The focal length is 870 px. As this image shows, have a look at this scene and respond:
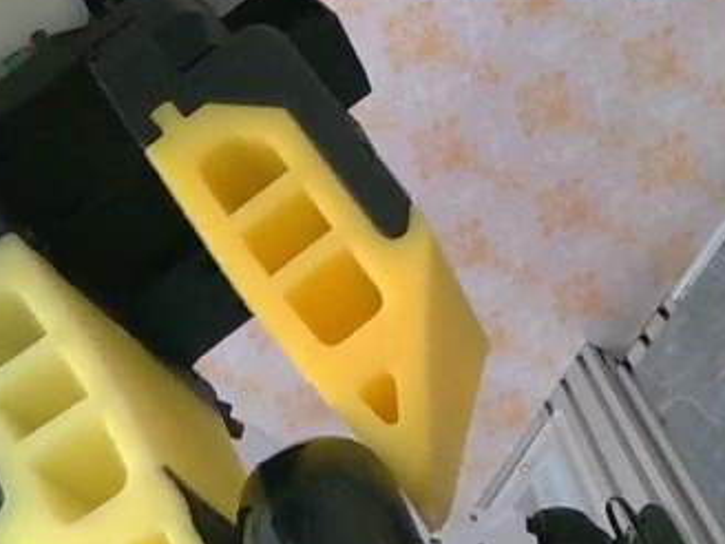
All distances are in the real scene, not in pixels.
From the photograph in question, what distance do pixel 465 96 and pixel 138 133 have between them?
0.611 metres

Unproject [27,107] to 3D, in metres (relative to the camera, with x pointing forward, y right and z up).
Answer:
(0.134, -0.050, 0.025)

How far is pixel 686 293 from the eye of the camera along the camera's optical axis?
707mm

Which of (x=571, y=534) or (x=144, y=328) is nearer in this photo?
(x=144, y=328)

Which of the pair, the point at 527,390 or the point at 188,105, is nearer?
the point at 188,105

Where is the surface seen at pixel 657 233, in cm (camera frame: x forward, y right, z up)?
(77.7, 26.8, 3.5)

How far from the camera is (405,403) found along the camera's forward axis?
107 millimetres

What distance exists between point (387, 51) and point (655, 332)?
1.103 feet

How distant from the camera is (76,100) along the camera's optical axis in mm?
136

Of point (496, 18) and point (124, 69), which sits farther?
point (496, 18)

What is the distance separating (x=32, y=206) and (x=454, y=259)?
2.137 ft

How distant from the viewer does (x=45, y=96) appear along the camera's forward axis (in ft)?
0.440

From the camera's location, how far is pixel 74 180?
143 millimetres

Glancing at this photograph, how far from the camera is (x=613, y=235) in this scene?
0.776 meters

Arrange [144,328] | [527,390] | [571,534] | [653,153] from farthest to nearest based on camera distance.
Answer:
1. [527,390]
2. [653,153]
3. [571,534]
4. [144,328]

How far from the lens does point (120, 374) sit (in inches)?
4.71

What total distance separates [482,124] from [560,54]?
3.29 inches

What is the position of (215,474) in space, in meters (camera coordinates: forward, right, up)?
(0.125, -0.021, -0.029)

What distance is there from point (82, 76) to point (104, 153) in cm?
1.3

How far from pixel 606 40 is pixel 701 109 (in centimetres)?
10.7

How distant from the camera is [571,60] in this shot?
2.312ft

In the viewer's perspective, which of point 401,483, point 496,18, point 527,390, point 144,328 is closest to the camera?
point 401,483

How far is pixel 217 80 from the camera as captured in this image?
12.9 centimetres
